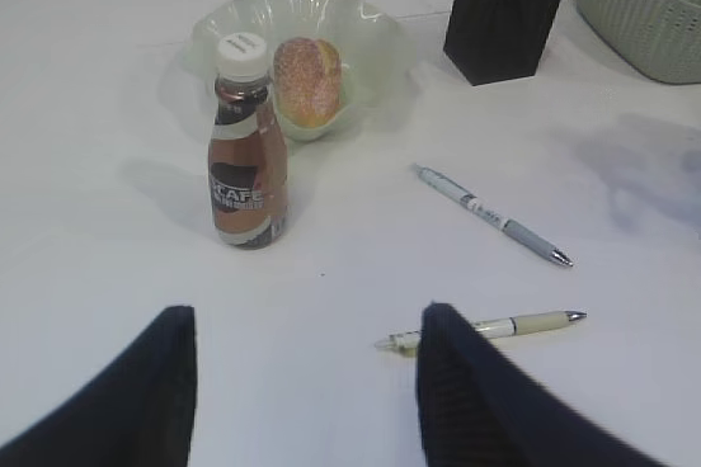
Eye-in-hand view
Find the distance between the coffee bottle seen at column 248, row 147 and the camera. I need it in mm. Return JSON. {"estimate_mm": 411}
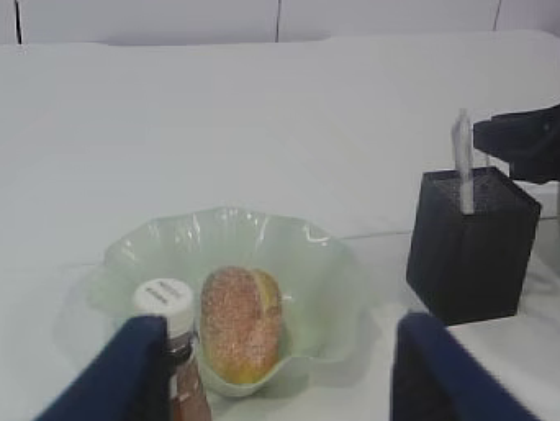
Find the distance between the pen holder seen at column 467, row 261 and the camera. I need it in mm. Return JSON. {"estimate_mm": 646}
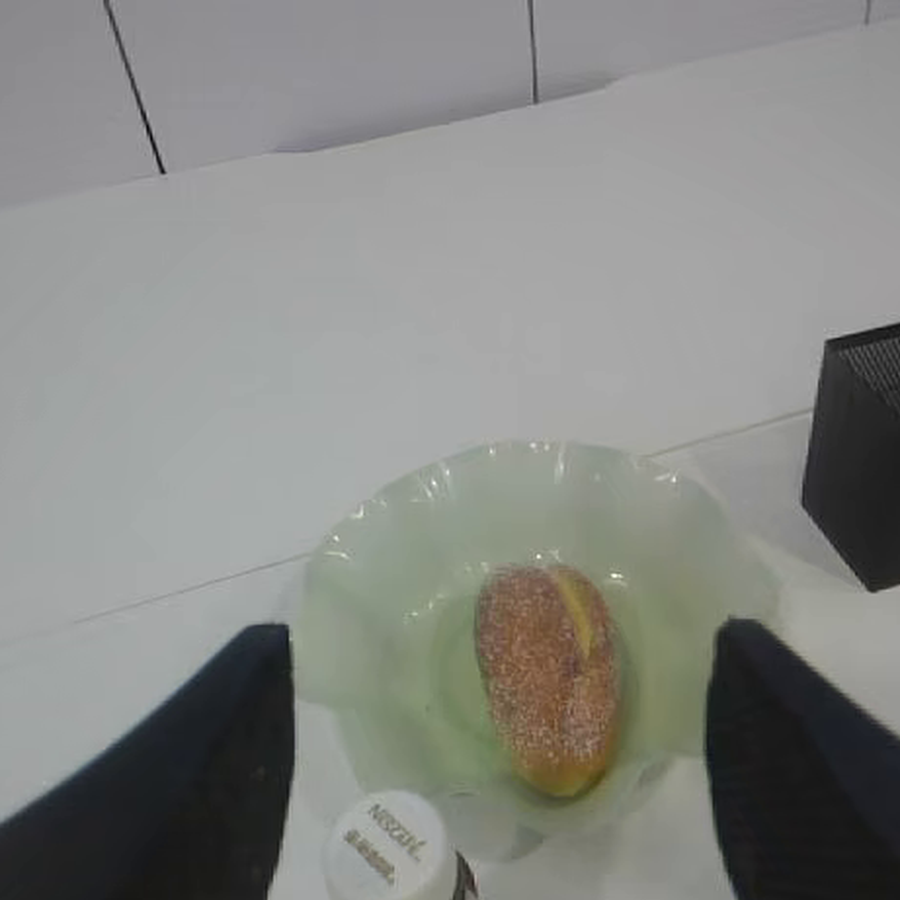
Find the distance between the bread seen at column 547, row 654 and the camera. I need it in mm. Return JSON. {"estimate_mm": 400}
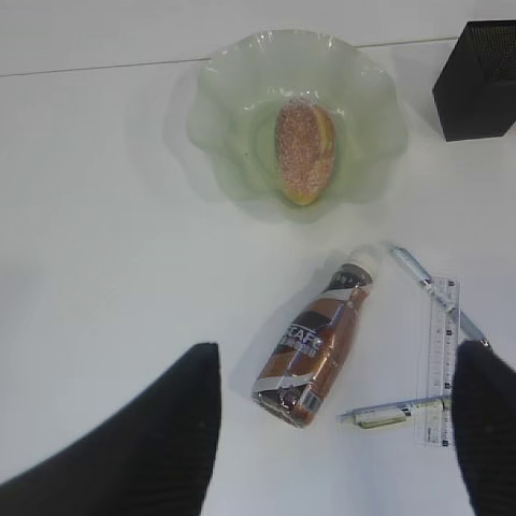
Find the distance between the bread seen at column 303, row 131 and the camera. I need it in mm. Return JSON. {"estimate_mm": 509}
